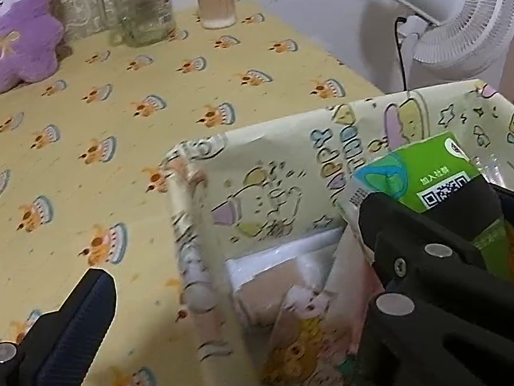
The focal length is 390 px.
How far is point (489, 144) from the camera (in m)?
0.20
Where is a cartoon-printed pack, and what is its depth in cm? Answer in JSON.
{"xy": [318, 346], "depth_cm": 15.6}
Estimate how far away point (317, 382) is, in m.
0.15
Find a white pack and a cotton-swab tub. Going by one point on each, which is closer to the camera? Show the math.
White pack: pixel (281, 258), depth ≈ 22.4 cm
Cotton-swab tub: pixel (216, 1), depth ≈ 51.6 cm
Comparison: 22.4 < 51.6
Closer: white pack
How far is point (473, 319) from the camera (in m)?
0.06
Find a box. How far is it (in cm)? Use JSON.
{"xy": [193, 233], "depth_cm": 13.8}
